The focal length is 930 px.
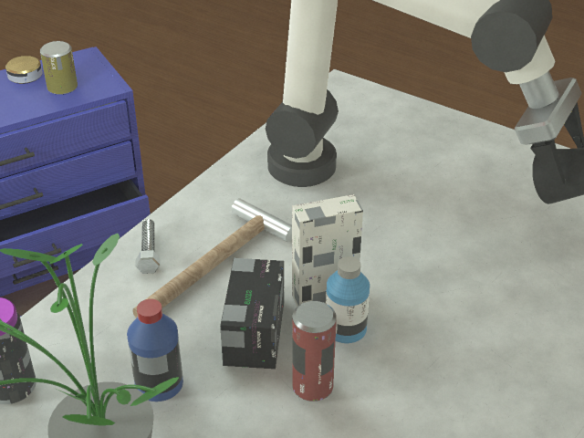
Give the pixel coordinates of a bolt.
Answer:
(148, 249)

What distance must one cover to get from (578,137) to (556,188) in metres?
0.088

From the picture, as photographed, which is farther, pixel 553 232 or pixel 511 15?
pixel 553 232

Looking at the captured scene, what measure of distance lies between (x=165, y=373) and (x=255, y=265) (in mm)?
202

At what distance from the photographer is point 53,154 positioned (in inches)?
88.64

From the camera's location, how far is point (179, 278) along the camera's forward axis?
133.0cm

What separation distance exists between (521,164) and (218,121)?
1.835 metres

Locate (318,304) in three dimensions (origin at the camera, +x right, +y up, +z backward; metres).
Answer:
(0.033, -0.104, -1.135)

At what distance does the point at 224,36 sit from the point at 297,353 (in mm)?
2801

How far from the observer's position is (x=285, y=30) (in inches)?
150.07

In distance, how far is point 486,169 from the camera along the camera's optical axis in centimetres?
157.9

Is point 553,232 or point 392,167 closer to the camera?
point 553,232

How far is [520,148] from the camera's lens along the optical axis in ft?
5.338

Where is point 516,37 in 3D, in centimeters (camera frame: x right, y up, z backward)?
(29.4, 23.8, -122.5)

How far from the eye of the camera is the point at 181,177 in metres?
3.031

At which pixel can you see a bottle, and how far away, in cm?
(349, 300), 121.6 cm

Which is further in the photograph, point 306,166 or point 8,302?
point 306,166

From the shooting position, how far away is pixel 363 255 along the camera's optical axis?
140.7 cm

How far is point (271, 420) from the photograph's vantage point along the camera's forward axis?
1.166 meters
